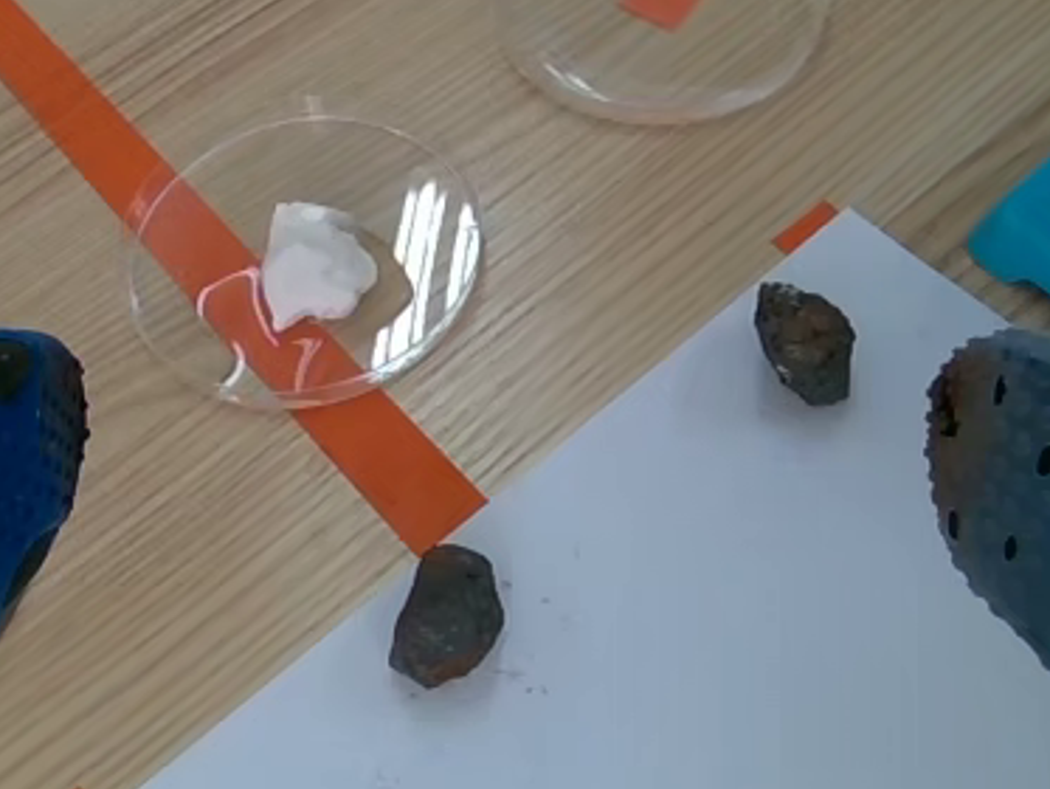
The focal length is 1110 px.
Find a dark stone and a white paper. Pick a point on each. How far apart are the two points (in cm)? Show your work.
Dark stone: pixel (451, 615), depth ≈ 21.0 cm
White paper: pixel (753, 784), depth ≈ 20.8 cm
Gap in the image plane ≈ 6.5 cm
Depth gap = 21.0 - 20.8 = 0.2 cm
Distance = √(gap in the image plane² + depth gap²) = √(6.5² + 0.2²) = 6.5 cm
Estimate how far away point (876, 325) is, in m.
0.254
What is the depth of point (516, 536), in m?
0.237
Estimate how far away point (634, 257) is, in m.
0.271
